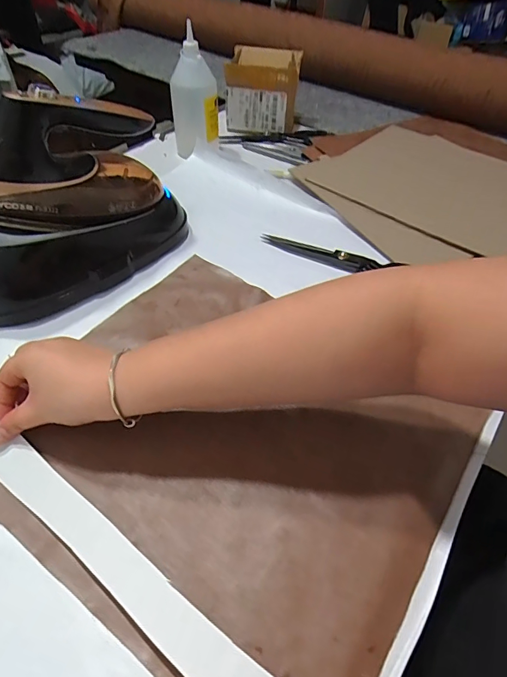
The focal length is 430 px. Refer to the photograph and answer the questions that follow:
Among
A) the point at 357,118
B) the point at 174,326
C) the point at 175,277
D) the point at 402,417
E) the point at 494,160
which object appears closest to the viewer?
the point at 402,417

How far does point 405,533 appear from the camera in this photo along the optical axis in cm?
35.3

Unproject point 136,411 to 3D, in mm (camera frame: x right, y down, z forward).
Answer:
(-95, 59, 348)

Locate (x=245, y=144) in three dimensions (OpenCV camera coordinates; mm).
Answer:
(-15, -370, 821)

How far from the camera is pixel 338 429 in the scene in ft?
1.362

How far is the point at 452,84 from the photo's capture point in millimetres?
842

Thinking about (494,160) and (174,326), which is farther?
(494,160)

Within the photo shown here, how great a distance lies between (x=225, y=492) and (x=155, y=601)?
3.83 inches

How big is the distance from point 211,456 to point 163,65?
1132 millimetres

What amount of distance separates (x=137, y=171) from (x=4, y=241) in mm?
215

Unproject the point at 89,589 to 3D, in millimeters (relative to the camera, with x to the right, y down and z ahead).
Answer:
(-121, 185, 317)

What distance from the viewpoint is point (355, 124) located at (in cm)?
95.8

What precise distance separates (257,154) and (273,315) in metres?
0.583

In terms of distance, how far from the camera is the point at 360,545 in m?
0.343

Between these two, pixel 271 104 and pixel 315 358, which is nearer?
pixel 315 358

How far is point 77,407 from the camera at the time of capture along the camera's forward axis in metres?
0.351

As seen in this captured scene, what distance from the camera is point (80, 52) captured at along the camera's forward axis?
1213mm

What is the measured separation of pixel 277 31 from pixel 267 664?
4.048 feet

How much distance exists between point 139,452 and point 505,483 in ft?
1.475

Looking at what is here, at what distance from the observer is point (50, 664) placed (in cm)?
29.0

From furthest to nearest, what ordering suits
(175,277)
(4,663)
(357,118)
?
(357,118) → (175,277) → (4,663)

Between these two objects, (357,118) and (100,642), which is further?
(357,118)

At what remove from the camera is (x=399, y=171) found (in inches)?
32.03
